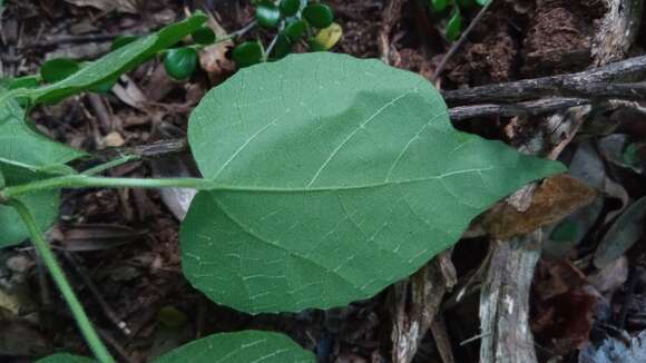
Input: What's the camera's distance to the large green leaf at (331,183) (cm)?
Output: 28 cm.
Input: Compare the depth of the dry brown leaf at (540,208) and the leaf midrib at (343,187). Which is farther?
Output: The dry brown leaf.
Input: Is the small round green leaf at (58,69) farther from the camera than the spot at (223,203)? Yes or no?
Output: Yes.
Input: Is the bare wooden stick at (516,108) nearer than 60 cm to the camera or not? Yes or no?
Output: Yes.
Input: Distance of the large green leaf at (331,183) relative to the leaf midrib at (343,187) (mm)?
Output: 4 mm.
